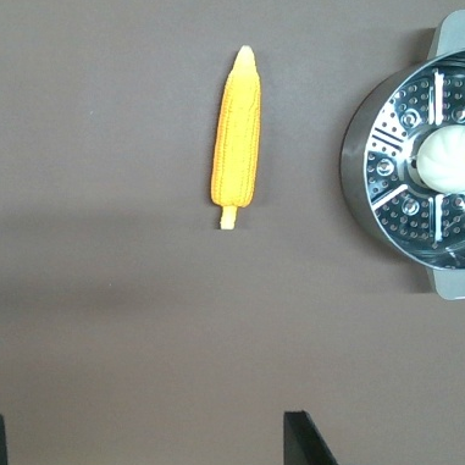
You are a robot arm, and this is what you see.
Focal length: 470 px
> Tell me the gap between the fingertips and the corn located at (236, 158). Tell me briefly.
Around 16.0 in to the corn located at (236, 158).
